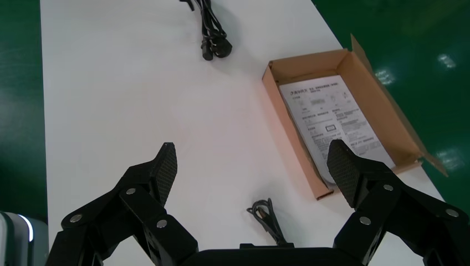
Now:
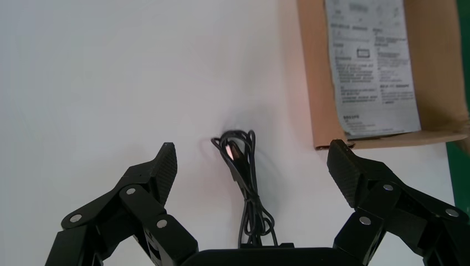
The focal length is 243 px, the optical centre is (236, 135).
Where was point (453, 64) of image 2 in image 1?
[392, 118]
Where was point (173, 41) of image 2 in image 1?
[211, 159]
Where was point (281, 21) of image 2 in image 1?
[270, 126]
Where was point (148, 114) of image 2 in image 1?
[207, 203]
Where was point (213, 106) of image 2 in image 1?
[242, 189]
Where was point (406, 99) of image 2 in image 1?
[375, 147]
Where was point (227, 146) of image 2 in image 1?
[257, 211]
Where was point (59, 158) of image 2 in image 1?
hidden
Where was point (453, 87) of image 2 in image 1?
[399, 132]
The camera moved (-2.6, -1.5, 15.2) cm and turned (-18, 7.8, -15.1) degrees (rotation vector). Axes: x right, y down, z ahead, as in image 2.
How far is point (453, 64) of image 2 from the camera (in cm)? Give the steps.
In image 1: (392, 118)
Lens distortion: small
With the camera's turn undone = (392, 118) rotated by (18, -7.8, 15.1) degrees = (364, 80)
Parallax in x = 364 - 453 = -89 px
Pixels from centre = 364 - 236 = 128 px
Depth = (focal length * move right - pixels from centre * move ahead) / parallax = (243 * (-2.6) - 128 * 15.2) / (-89) = (-631.8 - 1945.6) / (-89) = -2577.4 / (-89) = 29.0 cm
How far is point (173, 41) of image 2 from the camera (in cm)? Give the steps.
In image 1: (211, 159)
Lens distortion: small
With the camera's turn undone = (211, 159) rotated by (18, -7.8, 15.1) degrees = (181, 70)
Parallax in y = 70 - 41 = 29 px
Pixels from centre = 70 - 135 = -65 px
Depth = (focal length * move down - pixels from centre * move ahead) / parallax = (243 * (-1.5) - (-65) * 15.2) / 29 = (-364.5 - (-988)) / 29 = 623.5 / 29 = 21.5 cm
